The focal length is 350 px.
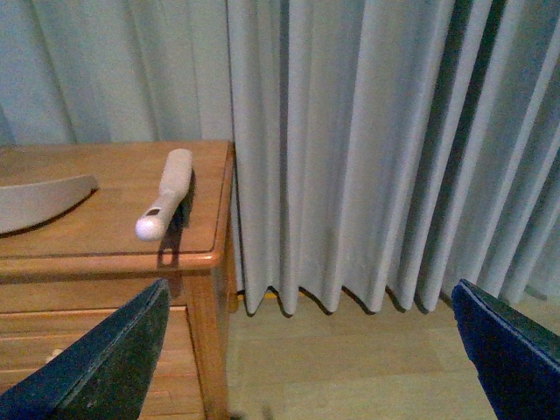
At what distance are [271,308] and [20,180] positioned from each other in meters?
0.704

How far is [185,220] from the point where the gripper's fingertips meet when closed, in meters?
0.390

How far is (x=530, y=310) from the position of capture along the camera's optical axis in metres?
1.035

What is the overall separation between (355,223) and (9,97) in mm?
795

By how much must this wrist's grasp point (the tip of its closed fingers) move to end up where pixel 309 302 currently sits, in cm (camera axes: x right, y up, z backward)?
(8.0, -24.7, -95.8)

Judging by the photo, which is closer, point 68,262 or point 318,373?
point 68,262

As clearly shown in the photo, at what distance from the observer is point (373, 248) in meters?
0.933

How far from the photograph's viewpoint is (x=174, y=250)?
41.5 centimetres

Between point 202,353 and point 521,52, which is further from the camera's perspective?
point 521,52

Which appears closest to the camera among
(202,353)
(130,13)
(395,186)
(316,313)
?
(202,353)

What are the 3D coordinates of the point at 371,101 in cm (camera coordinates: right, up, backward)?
(18.6, 22.9, -71.0)

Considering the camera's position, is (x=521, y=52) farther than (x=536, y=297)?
No

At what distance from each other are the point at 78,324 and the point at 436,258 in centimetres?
81.9

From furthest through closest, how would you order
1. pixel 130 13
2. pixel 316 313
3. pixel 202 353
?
pixel 316 313
pixel 130 13
pixel 202 353

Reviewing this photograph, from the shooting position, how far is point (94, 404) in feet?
0.221

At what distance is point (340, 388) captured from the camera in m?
0.808

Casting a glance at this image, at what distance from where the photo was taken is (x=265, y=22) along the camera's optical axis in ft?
2.124

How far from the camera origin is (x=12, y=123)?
693 mm

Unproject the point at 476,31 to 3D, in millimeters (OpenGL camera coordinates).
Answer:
(352, 328, -620)

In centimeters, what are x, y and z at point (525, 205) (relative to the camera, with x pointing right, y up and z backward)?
(58.2, 2.0, -81.9)

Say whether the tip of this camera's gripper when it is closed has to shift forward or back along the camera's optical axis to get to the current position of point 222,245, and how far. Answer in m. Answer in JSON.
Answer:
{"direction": "forward", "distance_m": 0.335}

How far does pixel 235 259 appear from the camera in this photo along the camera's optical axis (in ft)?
2.979

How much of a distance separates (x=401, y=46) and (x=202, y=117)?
42.0 centimetres

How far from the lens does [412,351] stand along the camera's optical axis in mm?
901

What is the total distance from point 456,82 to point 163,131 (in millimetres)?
603

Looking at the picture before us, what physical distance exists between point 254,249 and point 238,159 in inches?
10.00

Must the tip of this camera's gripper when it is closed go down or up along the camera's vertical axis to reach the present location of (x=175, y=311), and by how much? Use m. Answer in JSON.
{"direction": "down", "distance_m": 0.103}
